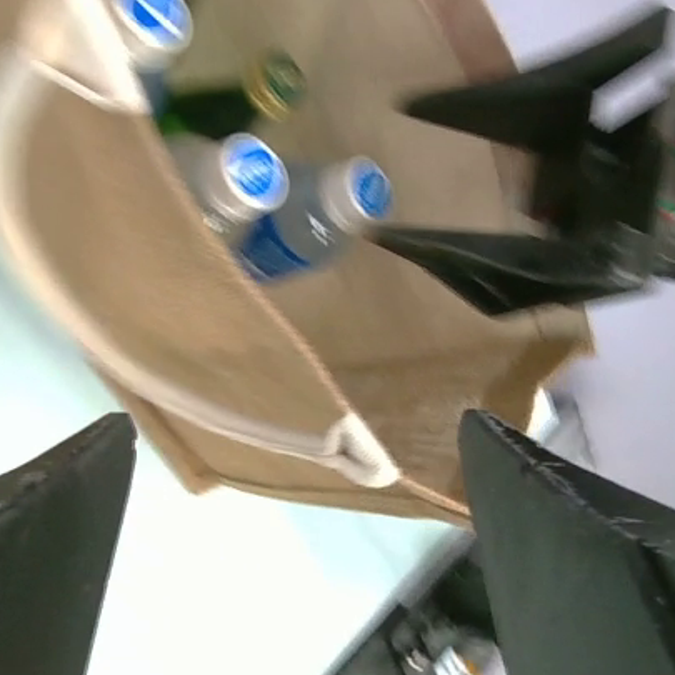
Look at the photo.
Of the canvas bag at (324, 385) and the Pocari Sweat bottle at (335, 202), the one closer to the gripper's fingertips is the canvas bag.
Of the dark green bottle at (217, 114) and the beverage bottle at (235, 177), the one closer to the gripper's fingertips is the beverage bottle.
